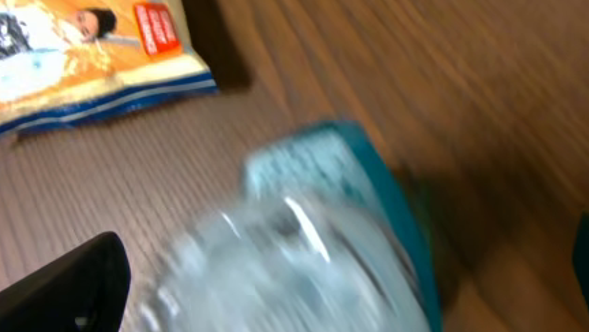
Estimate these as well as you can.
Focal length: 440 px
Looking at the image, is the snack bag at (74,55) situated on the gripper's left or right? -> Left.
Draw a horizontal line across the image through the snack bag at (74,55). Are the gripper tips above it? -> No.
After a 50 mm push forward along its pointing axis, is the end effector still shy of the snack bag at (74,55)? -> yes
